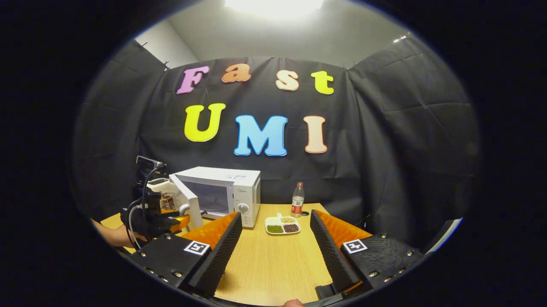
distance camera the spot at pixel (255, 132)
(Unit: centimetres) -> About 87.8 centimetres.
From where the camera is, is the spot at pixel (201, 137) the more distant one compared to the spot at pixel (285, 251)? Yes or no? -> Yes.
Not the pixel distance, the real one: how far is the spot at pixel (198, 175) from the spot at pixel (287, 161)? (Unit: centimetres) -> About 54.9 centimetres.
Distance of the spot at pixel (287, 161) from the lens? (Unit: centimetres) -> About 89.1 centimetres.
